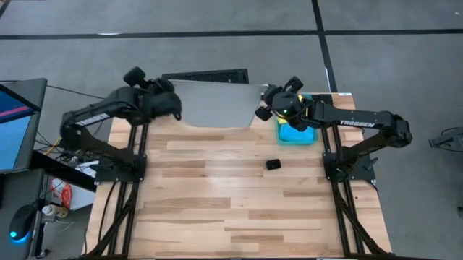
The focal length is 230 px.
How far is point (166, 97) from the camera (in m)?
0.60
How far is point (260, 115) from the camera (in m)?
0.80
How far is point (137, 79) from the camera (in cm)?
67.7
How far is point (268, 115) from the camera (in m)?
0.81
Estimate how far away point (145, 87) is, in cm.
70.6
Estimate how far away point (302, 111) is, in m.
0.68
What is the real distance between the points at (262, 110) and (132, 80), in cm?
42.6
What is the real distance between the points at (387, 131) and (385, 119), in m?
0.04
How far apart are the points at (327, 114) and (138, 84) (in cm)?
56.7
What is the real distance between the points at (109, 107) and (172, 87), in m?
0.18
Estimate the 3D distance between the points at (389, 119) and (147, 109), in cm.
65.9
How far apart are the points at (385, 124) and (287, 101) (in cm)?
27.6
